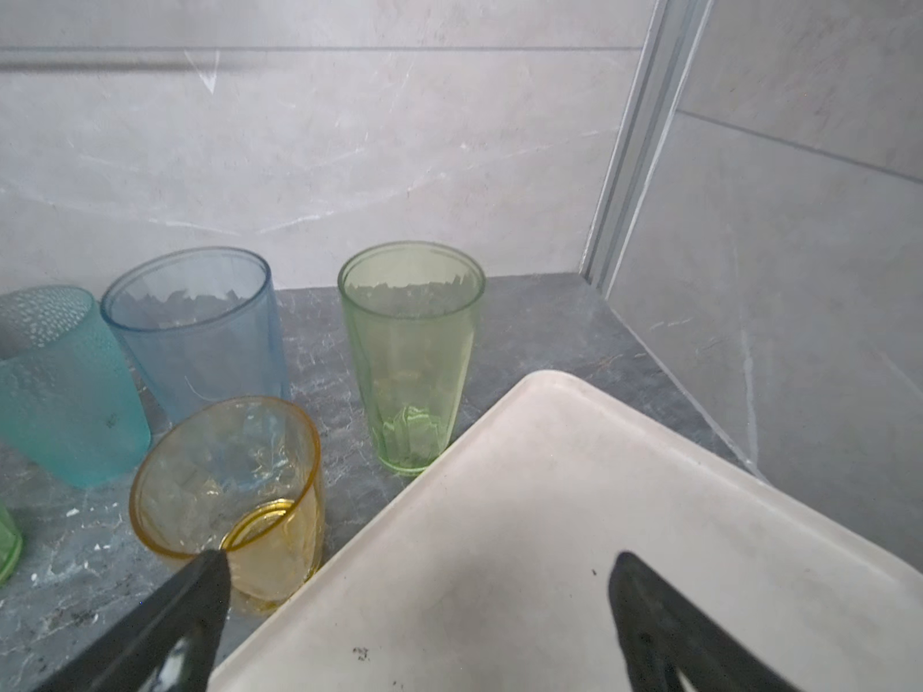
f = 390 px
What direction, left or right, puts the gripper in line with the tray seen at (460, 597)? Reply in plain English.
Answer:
Looks like right.
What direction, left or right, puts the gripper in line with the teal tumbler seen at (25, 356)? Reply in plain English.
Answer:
Looks like left.
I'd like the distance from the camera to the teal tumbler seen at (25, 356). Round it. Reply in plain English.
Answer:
20 cm.
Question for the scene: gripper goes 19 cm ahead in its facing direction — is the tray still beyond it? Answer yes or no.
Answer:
no
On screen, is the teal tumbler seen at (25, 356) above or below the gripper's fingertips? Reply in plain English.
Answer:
In the image, the teal tumbler seen at (25, 356) is above the gripper's fingertips.
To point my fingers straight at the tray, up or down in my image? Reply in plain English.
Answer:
Direction: down.
